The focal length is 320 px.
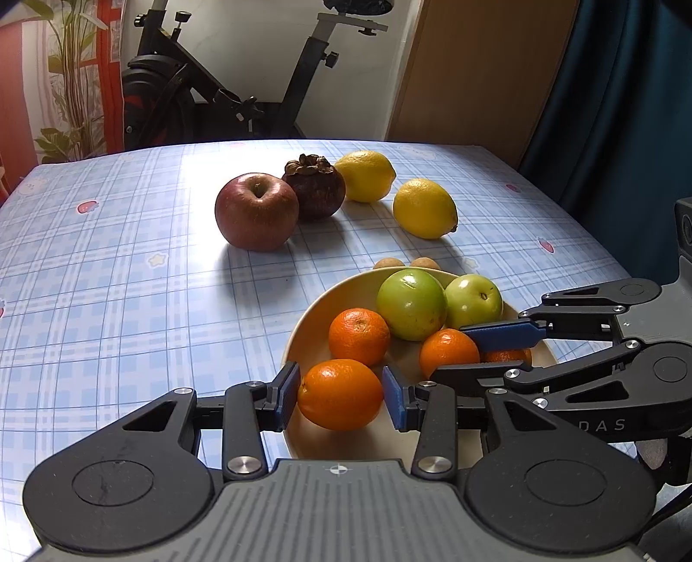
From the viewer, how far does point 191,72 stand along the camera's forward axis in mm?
805

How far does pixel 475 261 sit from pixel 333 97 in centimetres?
112.8

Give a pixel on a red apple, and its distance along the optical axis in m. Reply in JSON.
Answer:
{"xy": [256, 212], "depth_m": 0.223}

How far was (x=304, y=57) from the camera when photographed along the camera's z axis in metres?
0.77

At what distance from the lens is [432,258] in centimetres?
30.1

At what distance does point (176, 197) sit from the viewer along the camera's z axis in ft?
0.99

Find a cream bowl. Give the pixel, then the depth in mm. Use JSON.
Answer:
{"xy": [320, 311], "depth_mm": 201}

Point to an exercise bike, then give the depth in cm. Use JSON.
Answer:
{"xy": [195, 100], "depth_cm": 91.5}

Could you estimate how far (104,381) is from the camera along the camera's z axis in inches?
6.36

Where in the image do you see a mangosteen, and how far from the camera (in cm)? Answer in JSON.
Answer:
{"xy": [315, 186], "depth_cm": 27.0}

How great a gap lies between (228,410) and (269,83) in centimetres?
135.9

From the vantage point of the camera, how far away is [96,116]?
0.67 metres

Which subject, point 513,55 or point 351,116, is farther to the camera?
point 351,116

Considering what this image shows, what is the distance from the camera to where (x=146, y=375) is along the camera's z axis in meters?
0.17

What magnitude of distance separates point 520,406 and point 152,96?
1259 mm

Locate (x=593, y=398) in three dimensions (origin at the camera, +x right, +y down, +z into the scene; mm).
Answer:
(104, 43, 95)

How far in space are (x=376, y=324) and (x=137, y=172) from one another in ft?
1.16

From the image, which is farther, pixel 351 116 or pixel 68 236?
pixel 351 116

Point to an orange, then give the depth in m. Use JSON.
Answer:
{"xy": [341, 394], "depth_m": 0.137}

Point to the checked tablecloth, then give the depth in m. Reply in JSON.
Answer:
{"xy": [130, 303], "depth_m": 0.206}

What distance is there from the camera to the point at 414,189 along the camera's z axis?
0.945 feet

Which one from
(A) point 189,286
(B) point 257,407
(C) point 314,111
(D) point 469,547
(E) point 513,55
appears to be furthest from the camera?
(C) point 314,111

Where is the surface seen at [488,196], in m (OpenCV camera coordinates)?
(0.227, -0.146, 0.434)
